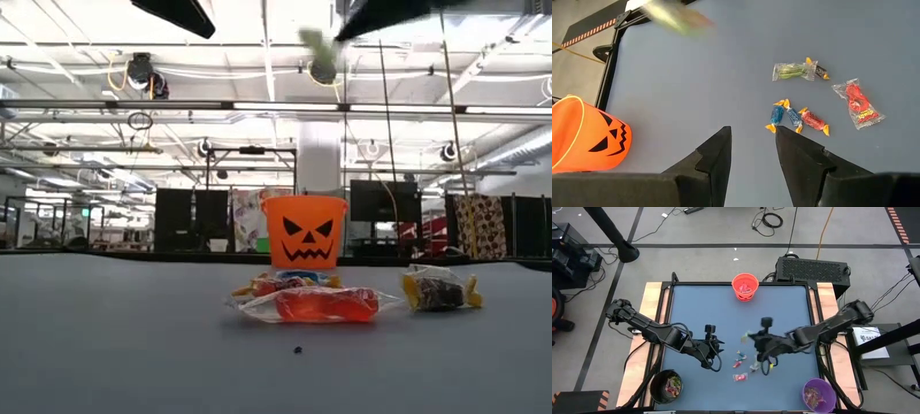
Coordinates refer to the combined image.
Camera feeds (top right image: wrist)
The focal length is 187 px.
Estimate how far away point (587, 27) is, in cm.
297.6
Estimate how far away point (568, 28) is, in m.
3.226
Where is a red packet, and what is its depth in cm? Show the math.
Pixel: (858, 103)
Edge pixels: (846, 81), (872, 124)
Size in the image = sqrt((872 - 846)**2 + (124 - 81)**2) = 50 px
True size ~ 7.5 cm
Distance = focal length * true size / size in the image = 187 * 7.5 / 50 = 28.1 cm
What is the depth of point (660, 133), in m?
0.398
